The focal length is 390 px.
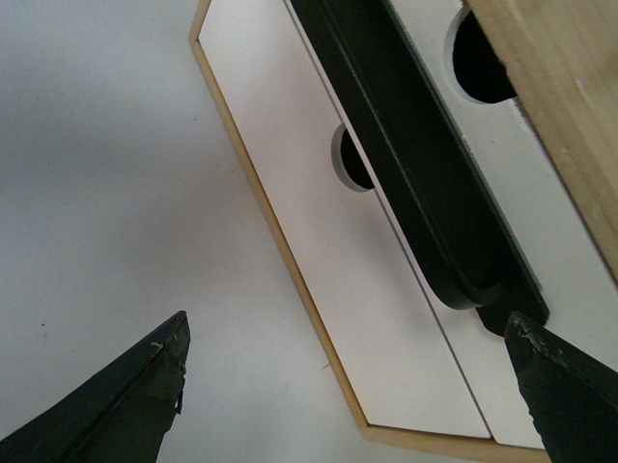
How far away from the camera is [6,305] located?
205 millimetres

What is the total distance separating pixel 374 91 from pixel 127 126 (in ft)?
0.65

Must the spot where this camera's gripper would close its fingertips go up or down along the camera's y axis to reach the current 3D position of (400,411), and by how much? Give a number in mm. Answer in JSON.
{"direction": "down", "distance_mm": 87}

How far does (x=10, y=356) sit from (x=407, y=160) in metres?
0.22

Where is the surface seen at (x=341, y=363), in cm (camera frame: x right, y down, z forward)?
(2.3, 9.3, 27.9)

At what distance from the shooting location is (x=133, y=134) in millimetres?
275

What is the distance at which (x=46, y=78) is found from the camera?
0.846 feet

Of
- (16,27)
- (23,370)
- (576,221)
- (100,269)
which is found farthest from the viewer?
(16,27)

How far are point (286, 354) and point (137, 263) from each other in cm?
11.9

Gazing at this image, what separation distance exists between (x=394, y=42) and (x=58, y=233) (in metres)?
0.21

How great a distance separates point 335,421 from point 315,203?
6.23 inches

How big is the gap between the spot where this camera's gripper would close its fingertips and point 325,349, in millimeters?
198

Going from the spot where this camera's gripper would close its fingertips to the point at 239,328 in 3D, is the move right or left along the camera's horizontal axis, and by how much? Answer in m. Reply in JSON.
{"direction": "left", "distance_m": 0.056}

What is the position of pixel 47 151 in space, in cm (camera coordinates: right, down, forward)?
(-16.6, -5.4, 24.2)

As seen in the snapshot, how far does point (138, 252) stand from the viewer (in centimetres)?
24.9

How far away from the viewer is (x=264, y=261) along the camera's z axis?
291 millimetres

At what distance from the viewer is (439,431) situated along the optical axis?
0.21 metres

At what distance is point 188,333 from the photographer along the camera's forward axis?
10.1 centimetres

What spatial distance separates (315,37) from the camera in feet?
0.53

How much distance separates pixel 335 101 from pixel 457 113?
7.1cm

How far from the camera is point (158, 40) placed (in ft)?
1.02

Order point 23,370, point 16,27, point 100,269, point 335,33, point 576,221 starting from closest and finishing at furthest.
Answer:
1. point 576,221
2. point 335,33
3. point 23,370
4. point 100,269
5. point 16,27

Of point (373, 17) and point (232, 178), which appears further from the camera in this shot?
point (232, 178)

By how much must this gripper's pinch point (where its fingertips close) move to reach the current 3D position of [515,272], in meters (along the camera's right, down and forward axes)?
(0.073, -0.008, 0.049)

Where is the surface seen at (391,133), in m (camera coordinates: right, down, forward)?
(0.032, -0.040, 0.149)

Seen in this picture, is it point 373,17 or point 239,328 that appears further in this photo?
point 239,328

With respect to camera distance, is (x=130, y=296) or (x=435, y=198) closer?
(x=435, y=198)
